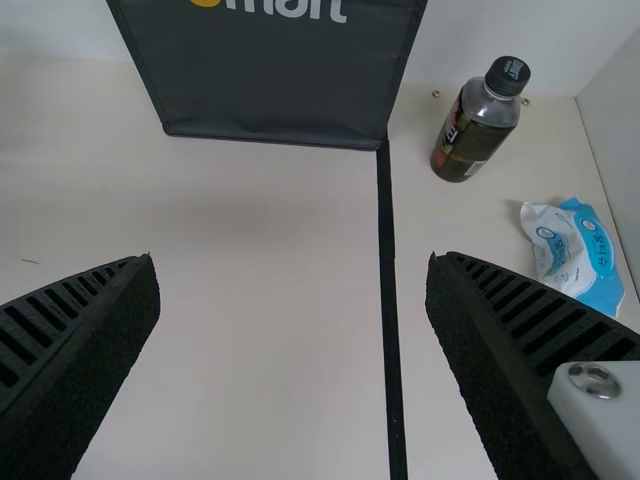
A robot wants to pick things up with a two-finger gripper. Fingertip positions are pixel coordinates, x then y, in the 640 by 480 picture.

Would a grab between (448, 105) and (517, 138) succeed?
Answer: No

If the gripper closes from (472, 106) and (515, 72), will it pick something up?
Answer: Yes

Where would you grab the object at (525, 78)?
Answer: [[461, 79], [530, 110]]

